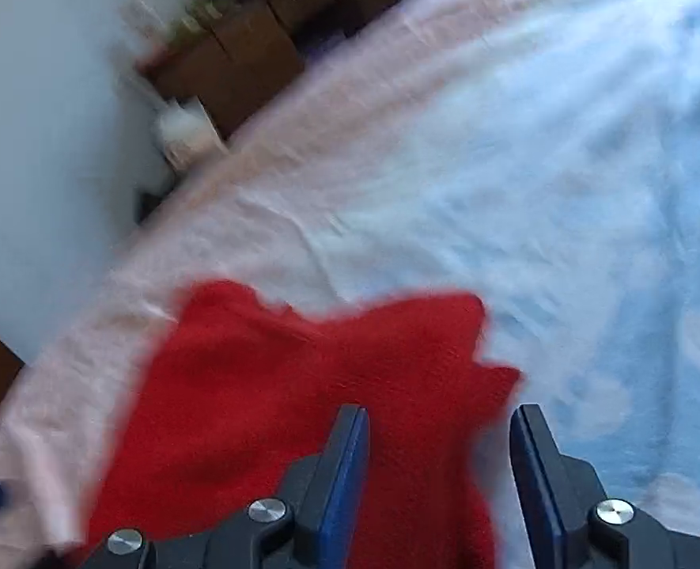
Q: So how far away from us is point (667, 127) in this picture? In millimetres, please. No need to be exact.
A: 236 millimetres
Q: Depth reading at point (493, 114)? In millimetres, please. No need to be exact.
A: 352 millimetres
Q: i need the depth for point (235, 57)
In millimetres, please. No need to be exact.
A: 1562 millimetres
